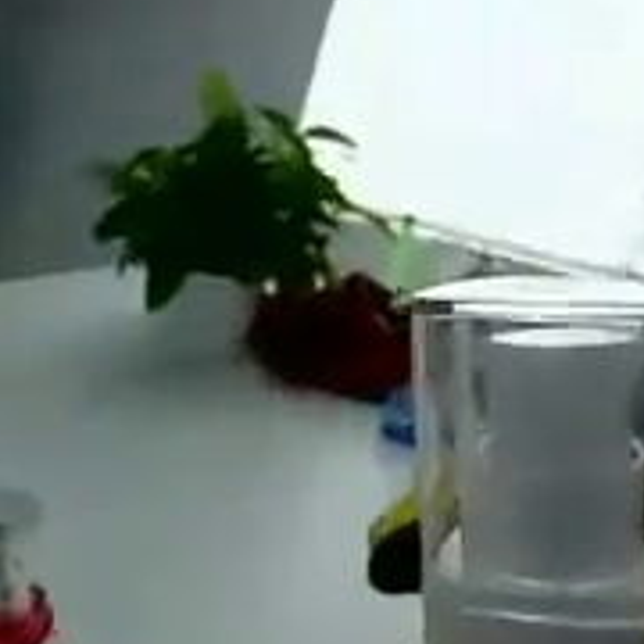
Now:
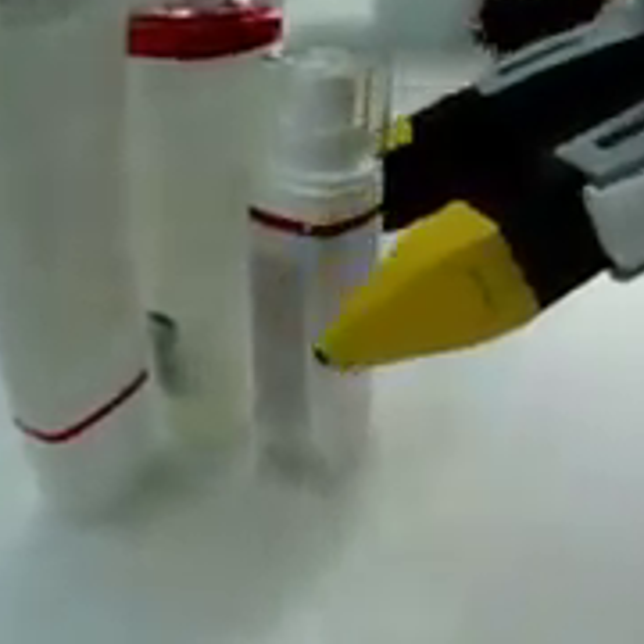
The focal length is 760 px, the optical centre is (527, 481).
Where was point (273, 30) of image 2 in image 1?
[49, 617]
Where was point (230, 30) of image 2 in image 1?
[19, 638]
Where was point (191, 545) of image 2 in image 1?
out of view
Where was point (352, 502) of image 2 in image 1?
out of view
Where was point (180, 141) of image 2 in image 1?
out of view
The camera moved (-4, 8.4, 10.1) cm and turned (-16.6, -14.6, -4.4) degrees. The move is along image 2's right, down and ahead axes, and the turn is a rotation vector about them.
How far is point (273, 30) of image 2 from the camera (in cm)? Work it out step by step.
In image 1: (49, 617)
Lens distortion: too large to triangulate
Depth by eye ≈ 16.7 cm
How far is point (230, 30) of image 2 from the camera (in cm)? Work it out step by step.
In image 1: (19, 638)
Lens distortion: too large to triangulate
Depth by eye ≈ 15.3 cm
